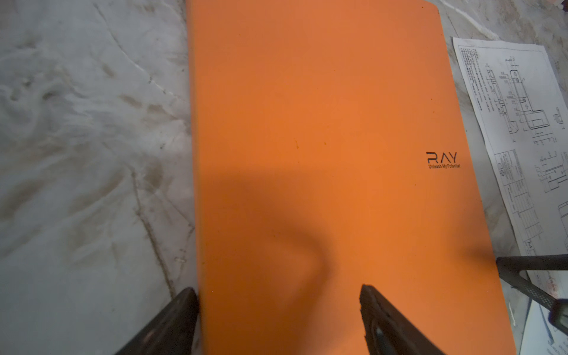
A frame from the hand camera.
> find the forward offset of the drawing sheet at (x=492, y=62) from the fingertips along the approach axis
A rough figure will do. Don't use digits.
Two hundred four millimetres
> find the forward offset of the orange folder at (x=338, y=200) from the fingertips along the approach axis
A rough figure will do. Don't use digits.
Forty-one millimetres
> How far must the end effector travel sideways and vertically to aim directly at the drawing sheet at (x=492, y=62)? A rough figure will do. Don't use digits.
Right by two hundred fifty-two millimetres, up by one hundred five millimetres
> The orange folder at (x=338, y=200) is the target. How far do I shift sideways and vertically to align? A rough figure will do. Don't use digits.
Right by thirty-seven millimetres, up by twenty-seven millimetres
